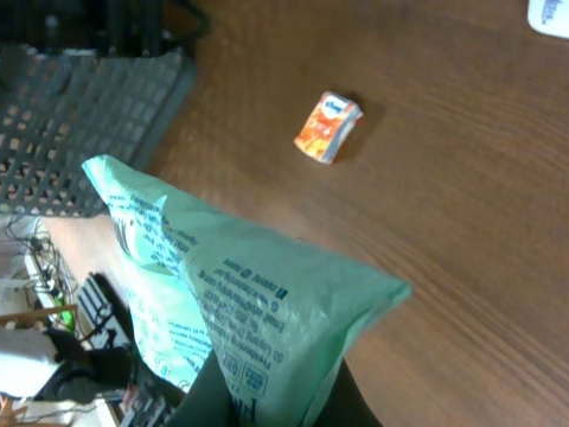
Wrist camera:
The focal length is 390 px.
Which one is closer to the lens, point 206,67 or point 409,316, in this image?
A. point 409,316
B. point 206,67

A. point 409,316

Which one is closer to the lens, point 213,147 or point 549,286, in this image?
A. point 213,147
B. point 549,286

B. point 549,286

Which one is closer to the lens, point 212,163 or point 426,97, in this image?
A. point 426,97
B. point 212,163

A. point 426,97

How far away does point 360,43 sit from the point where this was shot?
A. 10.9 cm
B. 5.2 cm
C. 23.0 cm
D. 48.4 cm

D. 48.4 cm

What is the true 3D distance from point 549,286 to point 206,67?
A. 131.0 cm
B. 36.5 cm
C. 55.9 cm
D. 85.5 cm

C. 55.9 cm

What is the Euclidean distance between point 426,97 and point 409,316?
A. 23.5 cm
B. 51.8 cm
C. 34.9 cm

A. 23.5 cm

